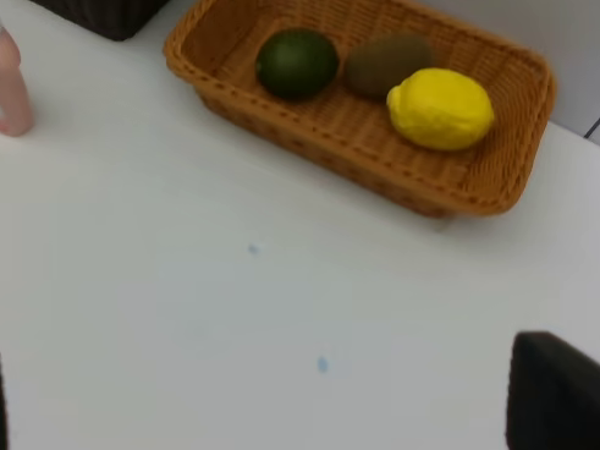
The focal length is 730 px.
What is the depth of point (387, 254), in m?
0.589
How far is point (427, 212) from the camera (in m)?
0.588
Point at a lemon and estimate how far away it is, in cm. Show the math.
Position in the image: (439, 109)
Endpoints: (389, 109), (491, 109)
Apparent span = 491 - 389 = 102 px
Physical span ≈ 8.1 cm
Depth = focal length · physical span / apparent span = 730 · 8.1 / 102 = 58.0 cm
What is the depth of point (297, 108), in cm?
64.6
